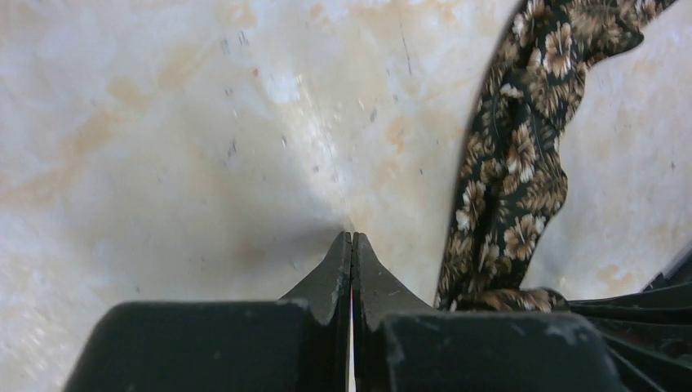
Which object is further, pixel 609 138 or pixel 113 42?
pixel 609 138

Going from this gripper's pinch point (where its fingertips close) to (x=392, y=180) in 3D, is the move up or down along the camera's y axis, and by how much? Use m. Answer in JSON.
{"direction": "up", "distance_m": 0.027}

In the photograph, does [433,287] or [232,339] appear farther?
[433,287]

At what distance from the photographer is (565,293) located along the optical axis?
236 mm

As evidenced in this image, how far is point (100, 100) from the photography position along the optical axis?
0.355 ft

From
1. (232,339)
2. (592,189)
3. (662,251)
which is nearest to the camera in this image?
(232,339)

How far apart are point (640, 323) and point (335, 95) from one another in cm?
17.7

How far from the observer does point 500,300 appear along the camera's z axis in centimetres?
17.0

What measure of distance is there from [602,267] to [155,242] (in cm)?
28.4

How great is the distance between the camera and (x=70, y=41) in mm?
103

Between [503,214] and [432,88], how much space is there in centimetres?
7.2

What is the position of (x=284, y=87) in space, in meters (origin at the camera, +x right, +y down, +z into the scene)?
(-0.025, -0.041, 0.133)

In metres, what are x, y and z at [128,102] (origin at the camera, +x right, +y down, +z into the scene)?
(-0.071, -0.030, 0.111)

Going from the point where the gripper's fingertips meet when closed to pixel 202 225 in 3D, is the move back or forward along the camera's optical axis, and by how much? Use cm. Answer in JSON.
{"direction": "back", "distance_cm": 2.2}

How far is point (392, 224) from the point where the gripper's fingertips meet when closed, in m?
0.03

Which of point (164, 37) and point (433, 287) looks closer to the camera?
point (164, 37)

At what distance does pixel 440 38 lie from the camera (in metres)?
0.16

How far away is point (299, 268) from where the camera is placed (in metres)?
0.15

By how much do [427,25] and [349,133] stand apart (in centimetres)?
6.2

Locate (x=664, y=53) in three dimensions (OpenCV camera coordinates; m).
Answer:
(0.223, -0.101, 0.248)

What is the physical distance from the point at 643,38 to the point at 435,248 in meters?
0.20

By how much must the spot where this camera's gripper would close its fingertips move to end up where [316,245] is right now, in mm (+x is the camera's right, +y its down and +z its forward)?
(-15, 1, -1)

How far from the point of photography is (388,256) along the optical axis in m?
0.17

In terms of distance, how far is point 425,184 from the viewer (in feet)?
0.56

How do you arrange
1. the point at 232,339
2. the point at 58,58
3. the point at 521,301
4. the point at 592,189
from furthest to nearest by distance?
the point at 592,189
the point at 521,301
the point at 58,58
the point at 232,339

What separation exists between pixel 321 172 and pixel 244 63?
0.05 meters

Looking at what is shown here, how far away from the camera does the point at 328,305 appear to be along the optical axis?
0.260 ft
